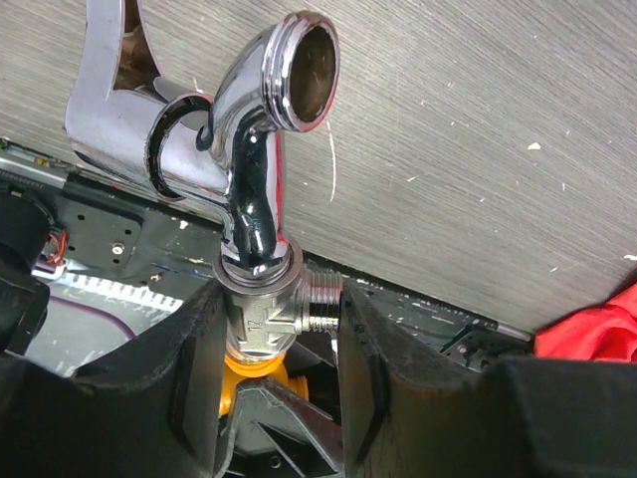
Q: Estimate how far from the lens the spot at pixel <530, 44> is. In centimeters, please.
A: roughly 31.9 cm
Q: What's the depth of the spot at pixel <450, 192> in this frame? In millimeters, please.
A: roughly 405 mm
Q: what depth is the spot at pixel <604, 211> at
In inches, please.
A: roughly 17.7 in
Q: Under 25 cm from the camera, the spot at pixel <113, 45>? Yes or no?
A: yes
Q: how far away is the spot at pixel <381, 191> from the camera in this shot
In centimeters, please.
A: roughly 39.3 cm
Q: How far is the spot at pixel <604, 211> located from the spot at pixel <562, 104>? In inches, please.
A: roughly 6.0 in
